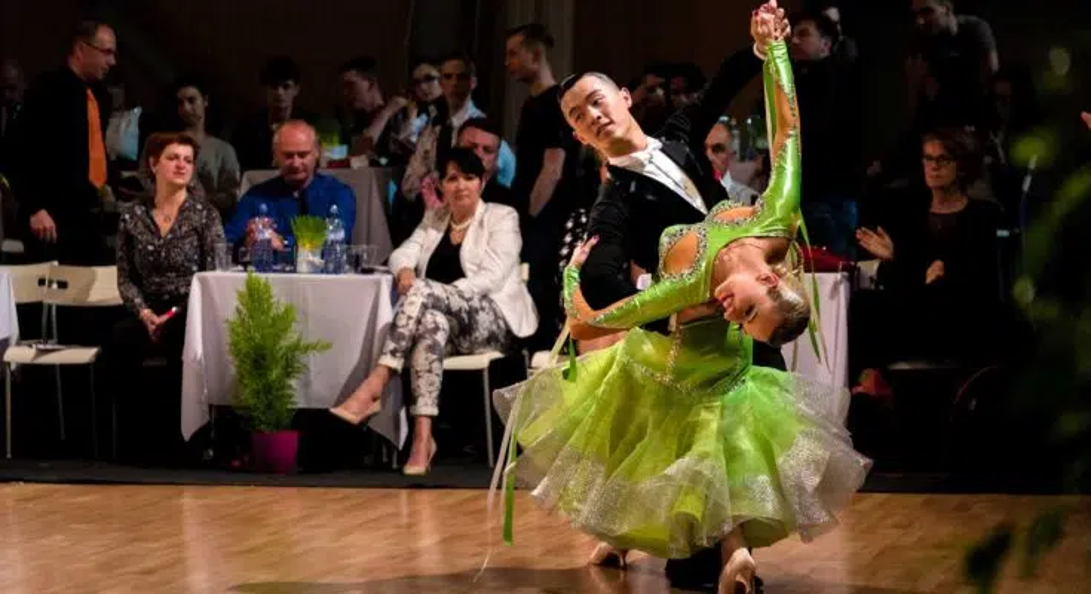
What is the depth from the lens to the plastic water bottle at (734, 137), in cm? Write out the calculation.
Edges: (734, 117), (738, 158)
Real size across the view ≈ 17.7 cm
Apparent size = √((738 − 734)² + (158 − 117)²) = 41 px
Focal length ≈ 2940 px
Distance = focal length × real size / apparent size = 2940 × 17.7 / 41 = 1269.2 cm
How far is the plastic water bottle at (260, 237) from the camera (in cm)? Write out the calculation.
Edges: (259, 203), (263, 272)
Real size across the view ≈ 26.1 cm
Apparent size = √((263 − 259)² + (272 − 203)²) = 69 px
Distance = focal length × real size / apparent size = 2940 × 26.1 / 69 = 1112.1 cm
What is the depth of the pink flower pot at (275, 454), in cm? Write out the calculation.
Edges: (251, 450), (298, 450)
Real size across the view ≈ 16.9 cm
Apparent size = 298 − 251 = 47 px
Distance = focal length × real size / apparent size = 2940 × 16.9 / 47 = 1057.1 cm
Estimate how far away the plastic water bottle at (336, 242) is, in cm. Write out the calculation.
Edges: (337, 205), (333, 273)
Real size across the view ≈ 25.6 cm
Apparent size = √((337 − 333)² + (273 − 205)²) = 68 px
Distance = focal length × real size / apparent size = 2940 × 25.6 / 68 = 1106.8 cm
